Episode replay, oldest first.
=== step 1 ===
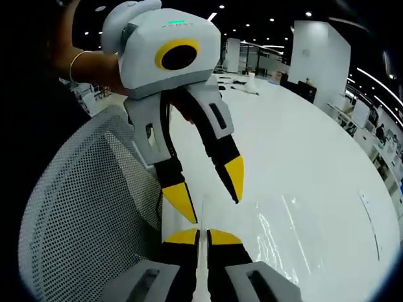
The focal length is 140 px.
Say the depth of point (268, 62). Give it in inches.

~170.6 inches

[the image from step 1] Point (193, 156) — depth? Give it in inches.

~12.0 inches

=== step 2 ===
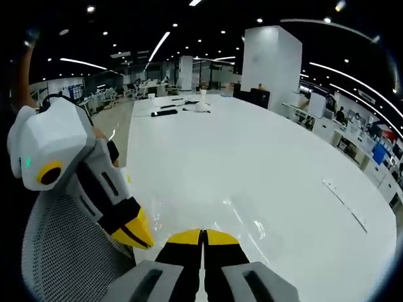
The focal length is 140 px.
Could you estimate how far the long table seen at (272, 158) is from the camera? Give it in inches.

~17.3 inches

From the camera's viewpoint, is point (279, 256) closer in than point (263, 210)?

yes

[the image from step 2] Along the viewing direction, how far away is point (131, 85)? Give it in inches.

~191.6 inches

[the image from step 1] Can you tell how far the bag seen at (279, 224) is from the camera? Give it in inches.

~7.1 inches

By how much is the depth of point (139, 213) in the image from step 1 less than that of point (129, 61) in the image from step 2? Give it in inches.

171.4 inches

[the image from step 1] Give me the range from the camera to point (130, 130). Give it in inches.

~9.0 inches

